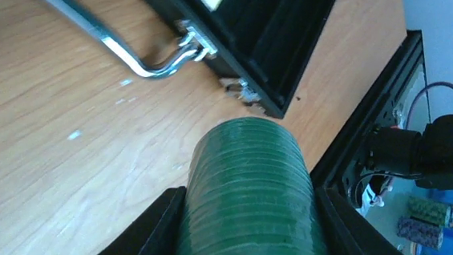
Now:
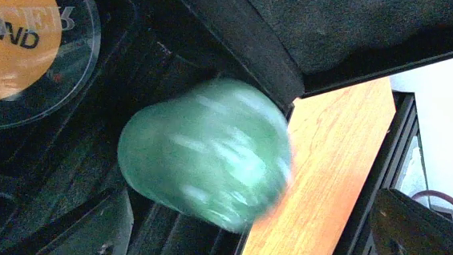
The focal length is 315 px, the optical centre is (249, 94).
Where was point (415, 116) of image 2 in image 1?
[421, 51]
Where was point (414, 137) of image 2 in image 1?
[420, 66]
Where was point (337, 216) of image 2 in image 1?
[365, 76]
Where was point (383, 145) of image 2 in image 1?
[396, 57]
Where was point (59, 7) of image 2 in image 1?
out of view
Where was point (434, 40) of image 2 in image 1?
out of view
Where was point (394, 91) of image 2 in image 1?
[405, 29]
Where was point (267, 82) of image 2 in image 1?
out of view
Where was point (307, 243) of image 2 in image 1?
[348, 77]
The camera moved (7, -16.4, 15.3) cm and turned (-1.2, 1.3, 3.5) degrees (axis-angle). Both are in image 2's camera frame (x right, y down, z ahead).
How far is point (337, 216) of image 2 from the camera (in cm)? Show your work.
In image 1: (365, 76)
Lens distortion: small
With the camera's turn undone = (365, 76) rotated by (1.2, -1.3, -3.5) degrees = (356, 63)
Parallax in y = 63 − 216 = -153 px
Pixels from centre = 63 − 94 = -31 px
Depth = (focal length × move down − pixels from centre × move ahead) ÷ parallax = (315 × (-16.4) − (-31) × 15.3) ÷ (-153) = (-5166 − (-474.3)) ÷ (-153) = -4691.7 ÷ (-153) = 30.7 cm
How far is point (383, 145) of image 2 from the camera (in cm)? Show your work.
In image 1: (396, 57)
Lens distortion: small
With the camera's turn undone = (396, 57) rotated by (1.2, -1.3, -3.5) degrees = (385, 42)
Parallax in y = 42 − 145 = -103 px
Pixels from centre = 42 − 94 = -52 px
Depth = (focal length × move down − pixels from centre × move ahead) ÷ parallax = (315 × (-16.4) − (-52) × 15.3) ÷ (-103) = (-5166 − (-795.6)) ÷ (-103) = -4370.4 ÷ (-103) = 42.4 cm
